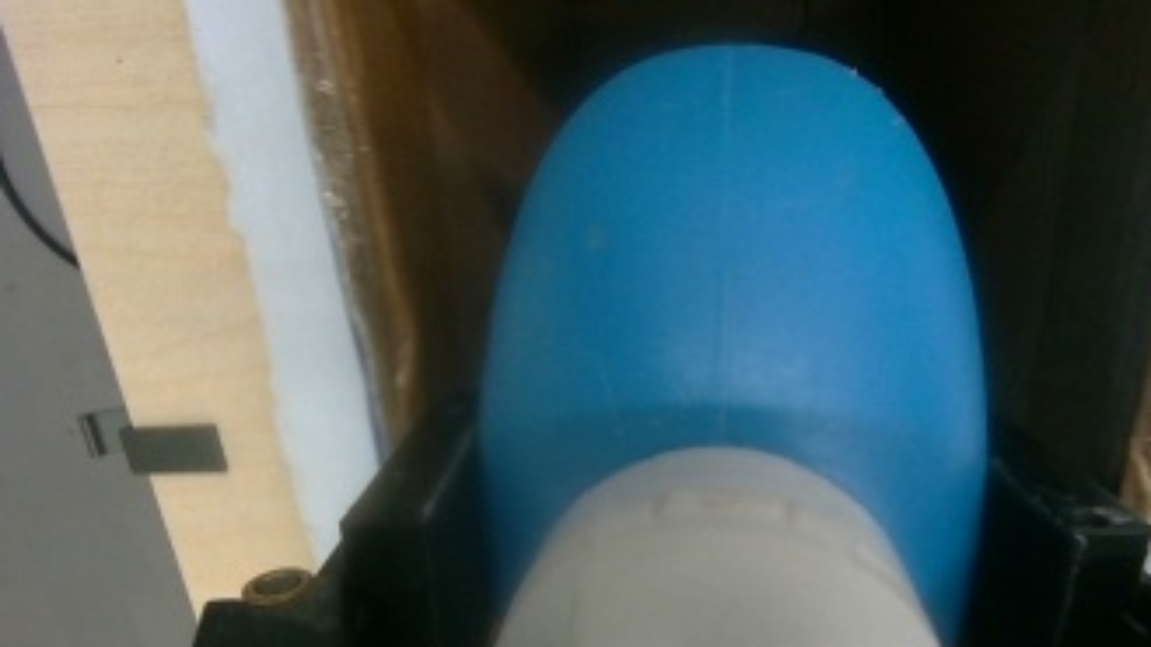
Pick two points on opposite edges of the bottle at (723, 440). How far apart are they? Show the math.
True size ≈ 5.3 cm
Edges: (484, 440), (984, 440)
Apparent size = 984 − 484 = 500 px
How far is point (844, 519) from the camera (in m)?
0.066
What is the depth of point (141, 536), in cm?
110.8
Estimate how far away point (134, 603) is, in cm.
115.4
